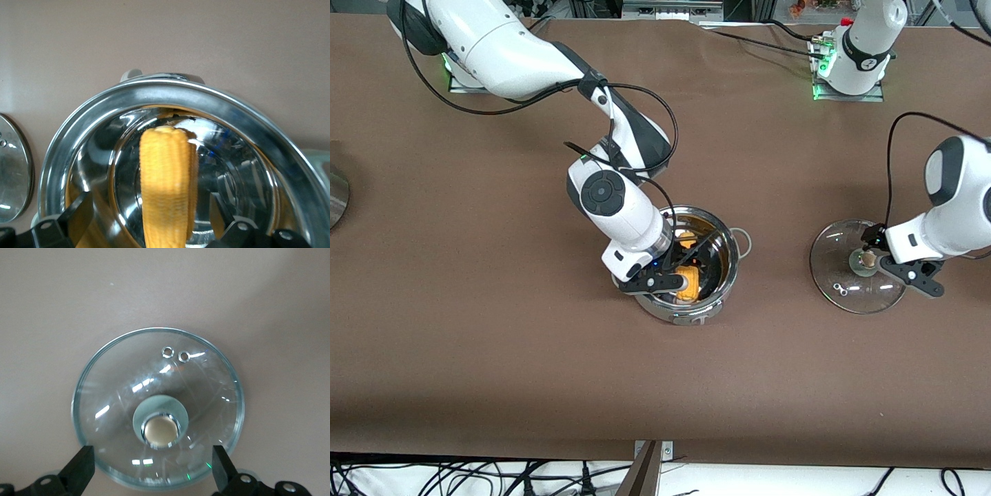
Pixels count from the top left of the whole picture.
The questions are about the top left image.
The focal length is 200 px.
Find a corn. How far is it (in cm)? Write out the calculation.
Position in the image: (155, 222)
Edges: (141, 186), (197, 186)
Size in the image = 197 - 141 = 56 px
Physical size: about 5.2 cm
Depth = focal length * physical size / size in the image = 200 * 5.2 / 56 = 18.6 cm
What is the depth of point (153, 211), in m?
0.18
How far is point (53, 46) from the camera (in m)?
0.35
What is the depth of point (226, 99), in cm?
12.5
